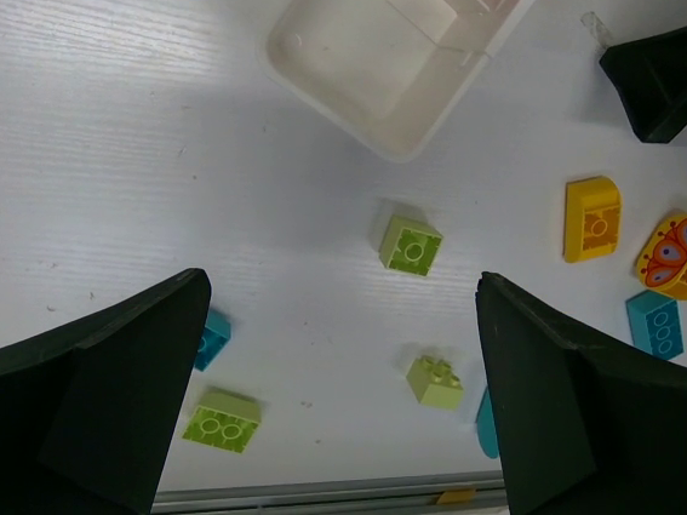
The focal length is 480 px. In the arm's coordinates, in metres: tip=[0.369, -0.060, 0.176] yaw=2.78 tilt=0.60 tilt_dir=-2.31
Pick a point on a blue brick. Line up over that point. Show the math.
Blue brick: pixel (653, 312)
Where the gripper would land: (283, 172)
Offset right in the picture ≈ 0.294 m
Offset up in the picture ≈ -0.125 m
Picture right, in the arm's axes = (cos(yaw), sin(yaw)) = (cos(2.78), sin(2.78)) = (-0.935, 0.354)
Picture up, in the arm's axes = (-sin(yaw), cos(yaw)) = (-0.354, -0.935)
Move = offset right × picture right + offset up × picture up = 0.294 × (-0.935, 0.354) + (-0.125) × (-0.354, -0.935) = (-0.231, 0.221) m
Target = tip + move = (0.369, -0.060) + (-0.231, 0.221) = (0.138, 0.161) m
Length of the move = √((-0.231)² + 0.221²) = 0.320 m
Already lined up (within 0.02 m)? 0.320 ≥ 0.02, so no
